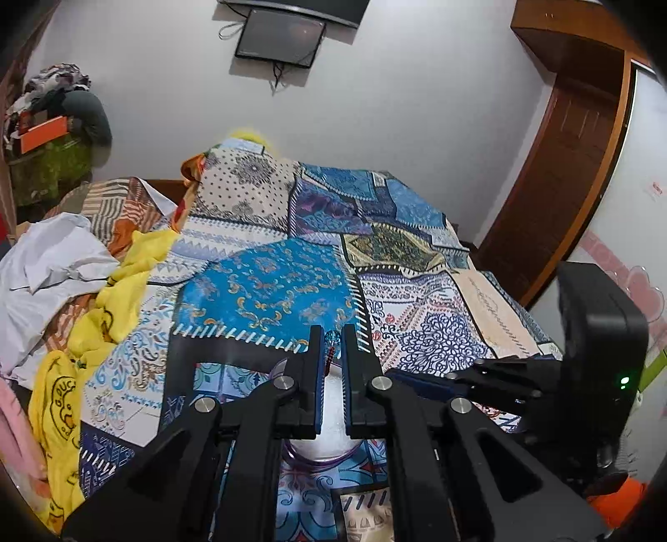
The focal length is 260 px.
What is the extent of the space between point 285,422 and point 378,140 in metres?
1.60

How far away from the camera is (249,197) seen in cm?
51.8

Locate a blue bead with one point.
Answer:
(331,337)

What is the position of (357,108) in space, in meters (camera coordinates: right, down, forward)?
(0.132, -0.911, 1.247)

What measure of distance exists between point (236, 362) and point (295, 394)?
6.52 inches

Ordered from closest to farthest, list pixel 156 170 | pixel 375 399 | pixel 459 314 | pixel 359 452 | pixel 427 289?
pixel 375 399
pixel 359 452
pixel 459 314
pixel 427 289
pixel 156 170

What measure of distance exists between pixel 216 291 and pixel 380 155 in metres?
1.49

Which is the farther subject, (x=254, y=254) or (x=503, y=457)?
(x=254, y=254)

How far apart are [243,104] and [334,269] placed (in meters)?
1.21

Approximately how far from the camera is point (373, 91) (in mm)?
1191

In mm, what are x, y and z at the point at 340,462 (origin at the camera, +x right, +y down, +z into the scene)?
(5, 165, 172)

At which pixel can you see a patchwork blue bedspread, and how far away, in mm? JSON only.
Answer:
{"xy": [271, 287], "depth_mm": 309}

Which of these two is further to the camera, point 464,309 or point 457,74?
point 457,74

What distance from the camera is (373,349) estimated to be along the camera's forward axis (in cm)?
29.1

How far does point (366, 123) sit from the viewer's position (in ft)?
4.33

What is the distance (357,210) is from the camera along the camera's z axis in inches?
27.88

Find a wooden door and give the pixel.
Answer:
(563, 175)

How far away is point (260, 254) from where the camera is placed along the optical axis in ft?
1.14

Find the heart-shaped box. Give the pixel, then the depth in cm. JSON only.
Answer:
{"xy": [329, 448], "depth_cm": 16.3}

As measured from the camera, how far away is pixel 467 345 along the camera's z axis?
0.892ft

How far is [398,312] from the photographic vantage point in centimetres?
34.6
